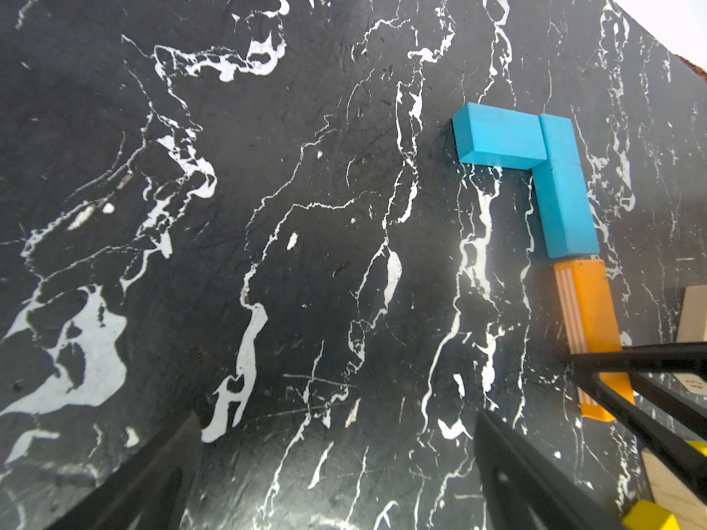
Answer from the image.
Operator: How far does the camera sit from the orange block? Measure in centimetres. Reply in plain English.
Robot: The distance from the camera to the orange block comes out to 18.0 centimetres.
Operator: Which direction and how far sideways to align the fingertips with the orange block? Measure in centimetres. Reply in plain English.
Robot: In the left-right direction, the orange block is displaced from the claw by 14.7 centimetres to the right.
